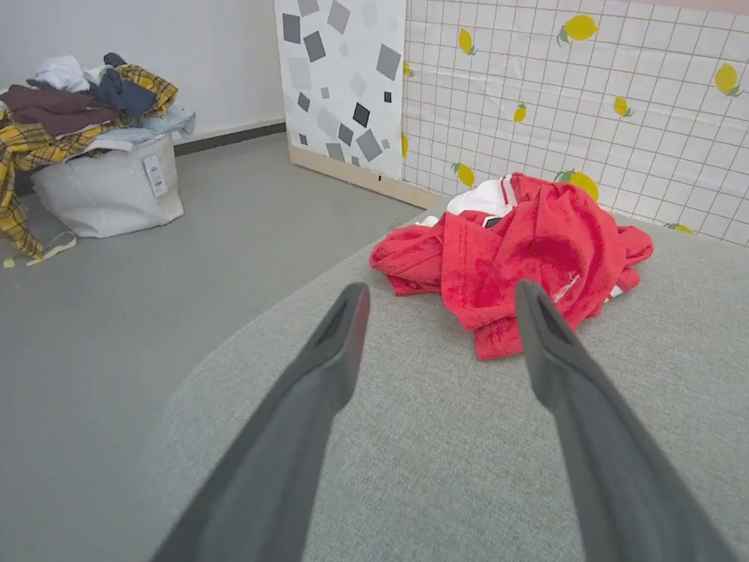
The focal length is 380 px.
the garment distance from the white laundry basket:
49.2 inches
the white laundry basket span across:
9.3 inches
